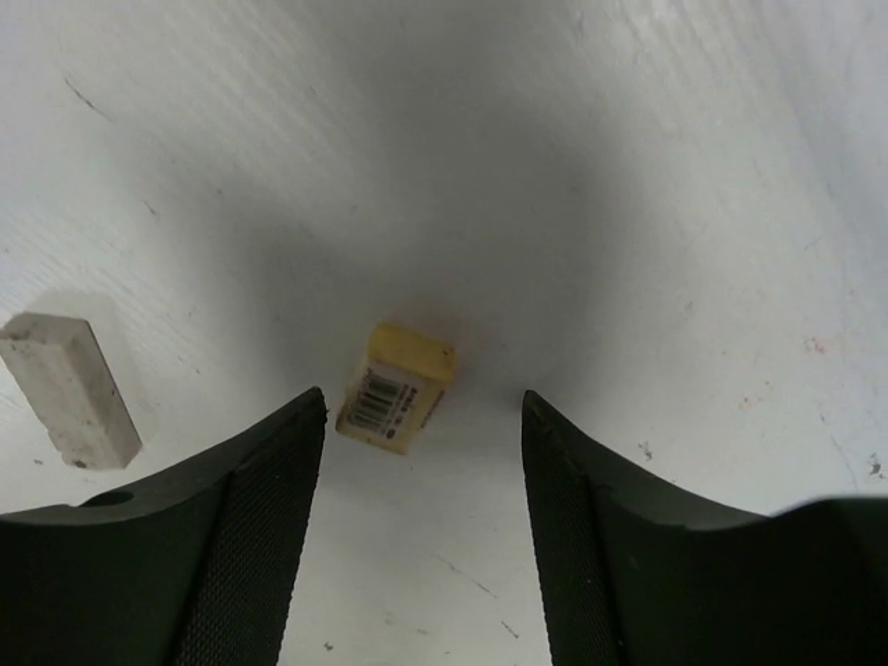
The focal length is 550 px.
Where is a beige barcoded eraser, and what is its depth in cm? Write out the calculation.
Pixel: (405, 373)
Edge pixels: (356, 371), (435, 407)
Apparent size = sqrt((435 - 356)^2 + (407 - 371)^2) = 87 px
Actual size: about 2.1 cm
Distance from the camera = focal length * actual size / apparent size = 550 * 2.1 / 87 = 13.3 cm
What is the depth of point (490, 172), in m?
0.110
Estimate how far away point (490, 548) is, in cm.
19.6
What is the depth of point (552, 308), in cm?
12.9
